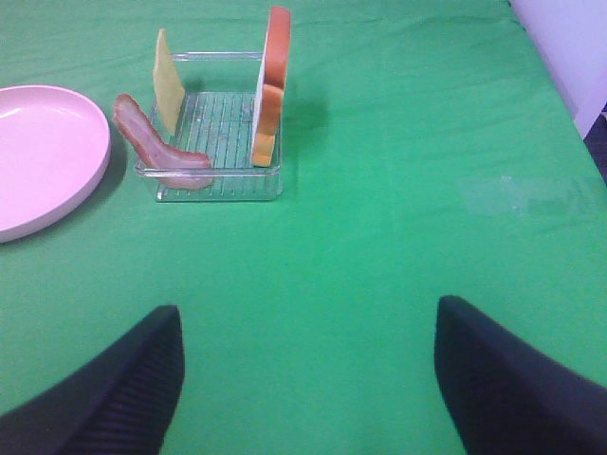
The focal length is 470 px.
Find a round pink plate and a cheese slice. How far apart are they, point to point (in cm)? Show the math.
Round pink plate: pixel (43, 156), depth ≈ 48.4 cm
Cheese slice: pixel (169, 81), depth ≈ 51.9 cm
Offset across the image ≈ 14.6 cm
Depth offset = 51.9 - 48.4 = 3.5 cm
Straight-line distance = √(offset across the image² + depth offset²) = √(14.6² + 3.5²) = 15.0 cm
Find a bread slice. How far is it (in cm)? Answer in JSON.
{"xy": [272, 85], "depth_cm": 42.2}
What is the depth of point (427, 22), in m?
0.677
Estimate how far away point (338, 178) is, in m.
0.485
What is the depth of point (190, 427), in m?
0.333
